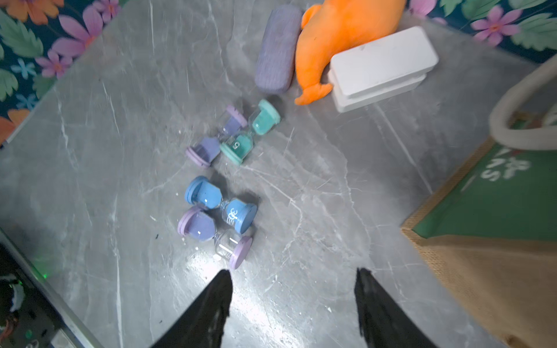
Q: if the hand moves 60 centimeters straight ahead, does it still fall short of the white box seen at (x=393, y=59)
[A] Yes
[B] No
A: B
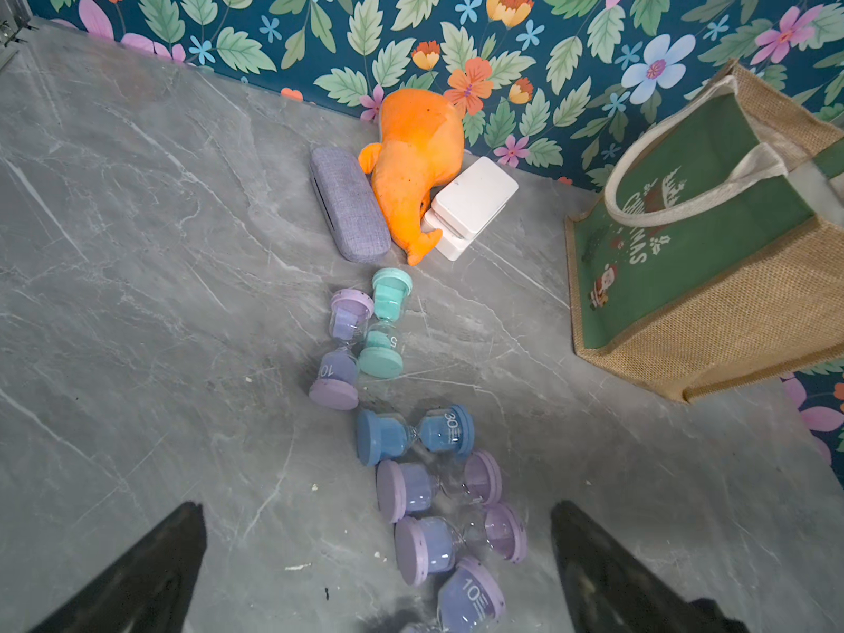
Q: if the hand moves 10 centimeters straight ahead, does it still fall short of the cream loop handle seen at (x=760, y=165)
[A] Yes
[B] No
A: A
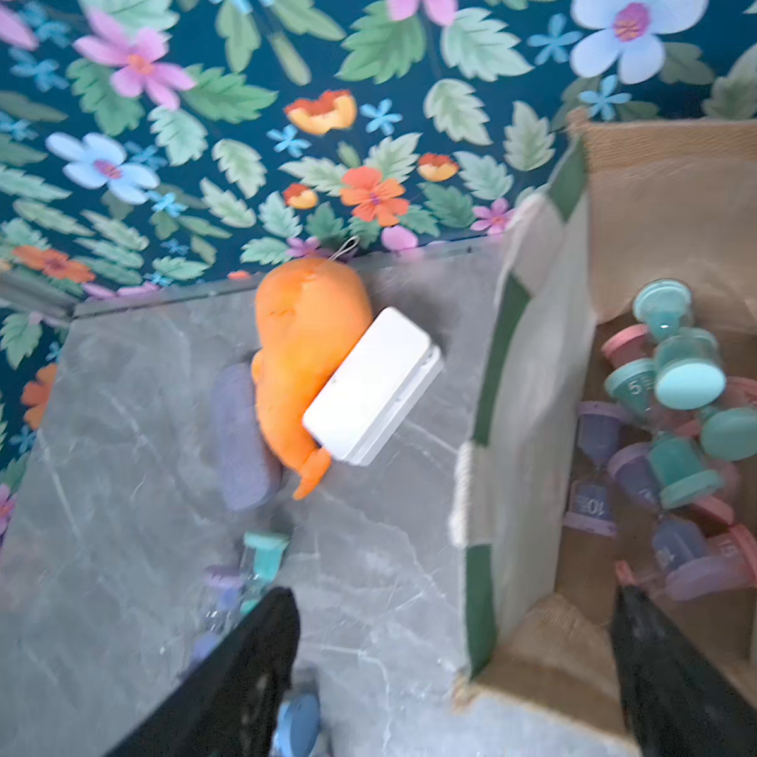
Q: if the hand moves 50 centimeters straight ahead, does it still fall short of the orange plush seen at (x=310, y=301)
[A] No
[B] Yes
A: A
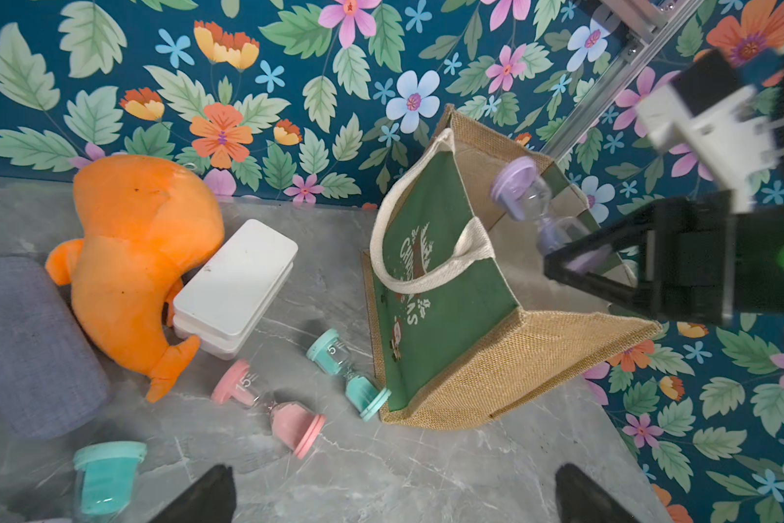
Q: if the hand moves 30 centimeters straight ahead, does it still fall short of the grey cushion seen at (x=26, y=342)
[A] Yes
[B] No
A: B
